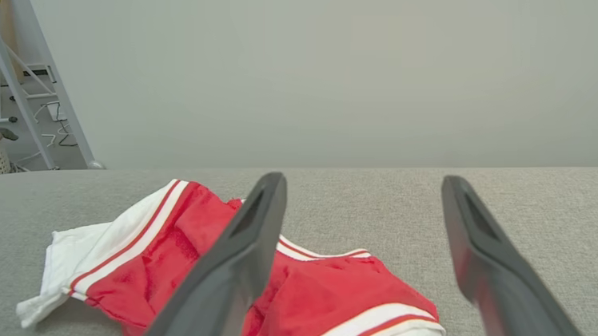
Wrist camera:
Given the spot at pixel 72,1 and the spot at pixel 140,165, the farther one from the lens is the spot at pixel 140,165.
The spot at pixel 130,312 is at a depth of 0.266 m.
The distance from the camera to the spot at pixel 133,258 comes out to 0.335 m.
